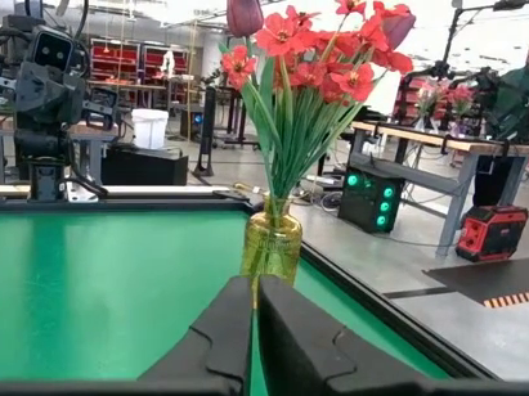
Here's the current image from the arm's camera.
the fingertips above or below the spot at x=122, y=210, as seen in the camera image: below
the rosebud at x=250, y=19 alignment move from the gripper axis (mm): 28 right, 100 up
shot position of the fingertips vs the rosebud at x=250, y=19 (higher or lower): lower
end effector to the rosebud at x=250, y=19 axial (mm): 323
